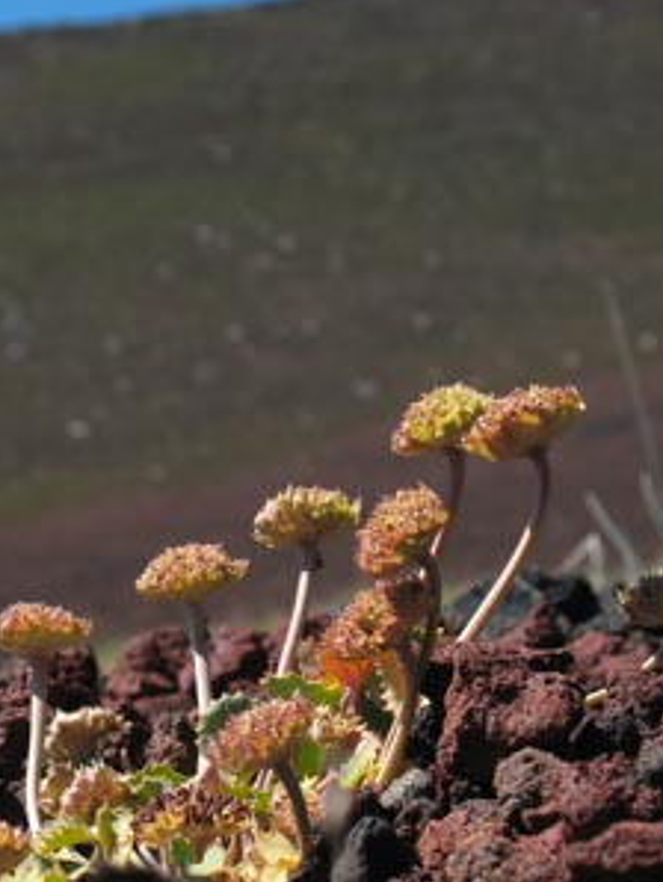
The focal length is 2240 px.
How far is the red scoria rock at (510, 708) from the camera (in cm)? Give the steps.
Opposite edges: (442, 714), (584, 714)
True size ≈ 9.6 cm
Size in the image = 584 - 442 = 142 px
Depth = focal length × true size / size in the image = 2240 × 9.6 / 142 = 151.4 cm
